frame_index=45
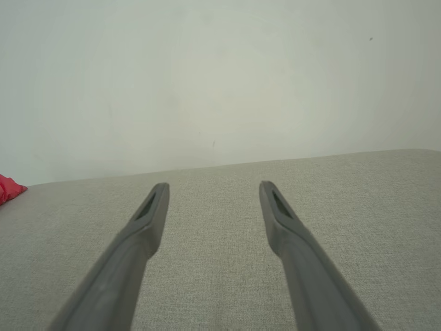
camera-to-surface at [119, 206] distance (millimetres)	365
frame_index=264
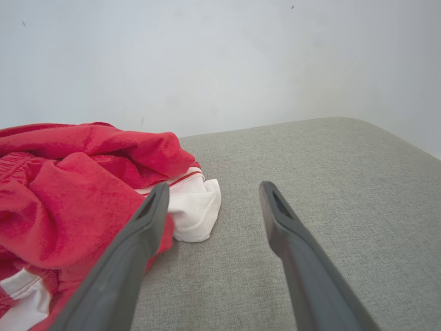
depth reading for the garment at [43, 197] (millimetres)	151
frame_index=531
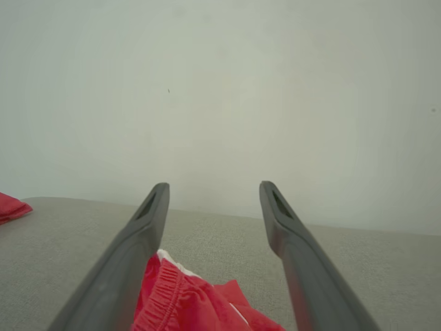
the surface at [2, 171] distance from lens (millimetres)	790
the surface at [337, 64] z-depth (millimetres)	444
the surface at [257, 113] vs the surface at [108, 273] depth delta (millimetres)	444
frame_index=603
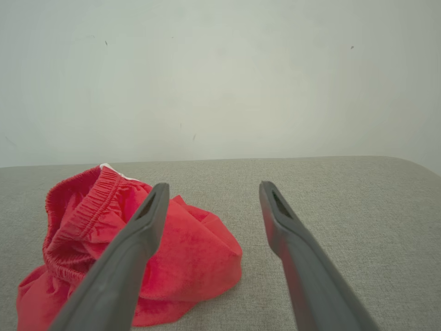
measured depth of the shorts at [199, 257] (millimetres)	171
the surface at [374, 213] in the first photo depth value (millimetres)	272
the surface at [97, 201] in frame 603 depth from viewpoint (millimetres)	175
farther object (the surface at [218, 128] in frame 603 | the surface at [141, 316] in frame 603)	surface at [218, 128] in frame 603
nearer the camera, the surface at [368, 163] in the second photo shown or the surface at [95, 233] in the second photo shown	surface at [95, 233] in the second photo shown
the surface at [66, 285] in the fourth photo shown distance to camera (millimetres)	179
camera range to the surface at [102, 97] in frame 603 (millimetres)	577
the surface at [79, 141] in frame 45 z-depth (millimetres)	658
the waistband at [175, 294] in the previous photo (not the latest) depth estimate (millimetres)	150
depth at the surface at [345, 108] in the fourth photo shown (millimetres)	542
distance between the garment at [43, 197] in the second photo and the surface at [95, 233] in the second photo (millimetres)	45
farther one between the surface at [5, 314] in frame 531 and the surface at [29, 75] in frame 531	surface at [29, 75] in frame 531
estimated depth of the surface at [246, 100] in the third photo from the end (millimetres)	557
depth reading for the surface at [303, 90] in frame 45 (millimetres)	526
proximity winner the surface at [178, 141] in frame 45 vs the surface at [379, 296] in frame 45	surface at [379, 296] in frame 45
